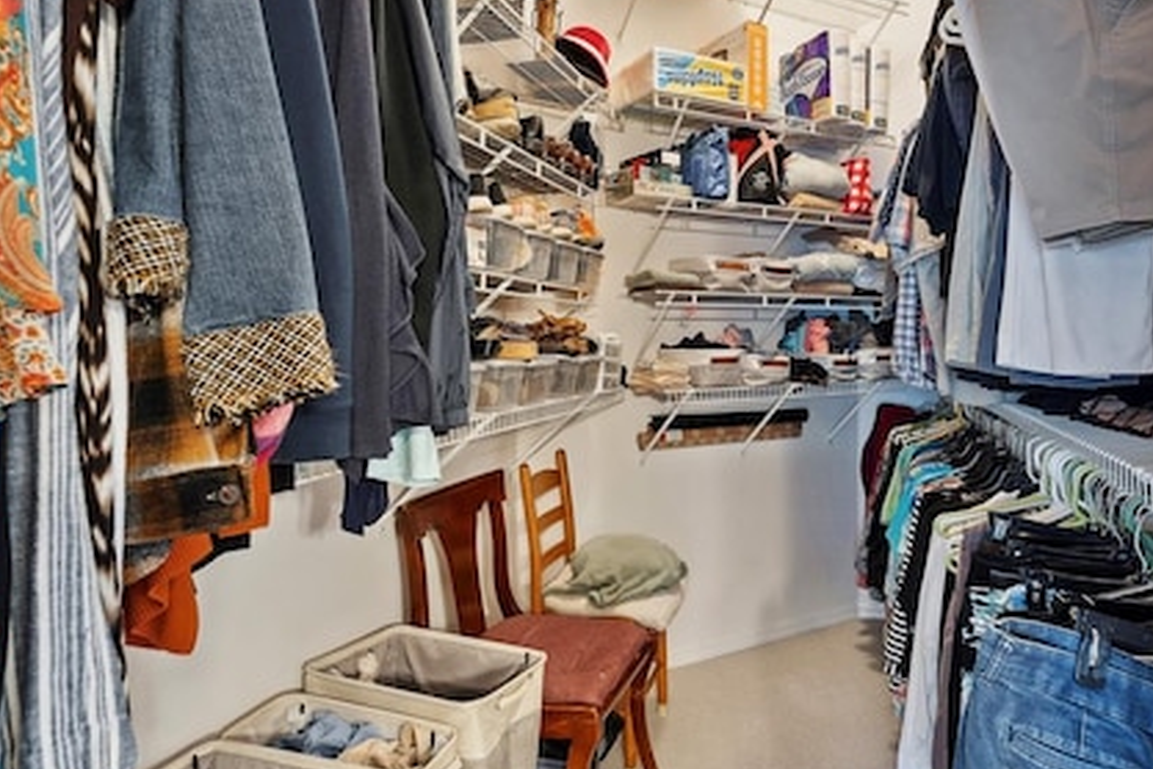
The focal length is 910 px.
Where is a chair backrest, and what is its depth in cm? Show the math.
Pixel: (457, 551)
Edges: (457, 482), (463, 632)
Size in the image = √((463 − 457)² + (632 − 482)²) = 150 px
True size ≈ 35.7 cm
Depth = focal length × true size / size in the image = 910 × 35.7 / 150 = 216.6 cm
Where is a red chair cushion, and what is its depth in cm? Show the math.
Pixel: (579, 654)
Edges: (485, 634), (637, 668)
Size in the image = √((637 − 485)² + (668 − 634)²) = 156 px
True size ≈ 35.5 cm
Depth = focal length × true size / size in the image = 910 × 35.5 / 156 = 207.1 cm
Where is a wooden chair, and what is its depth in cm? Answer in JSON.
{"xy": [568, 643], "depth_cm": 211.6}
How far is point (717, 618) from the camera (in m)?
3.047
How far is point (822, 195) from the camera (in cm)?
295.6
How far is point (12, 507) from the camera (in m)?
0.806
